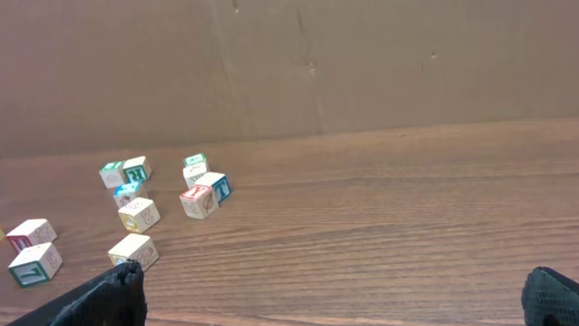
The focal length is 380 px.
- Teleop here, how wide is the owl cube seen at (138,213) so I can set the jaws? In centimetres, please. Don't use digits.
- Four centimetres
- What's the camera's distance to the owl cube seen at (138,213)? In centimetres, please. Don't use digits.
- Forty-five centimetres
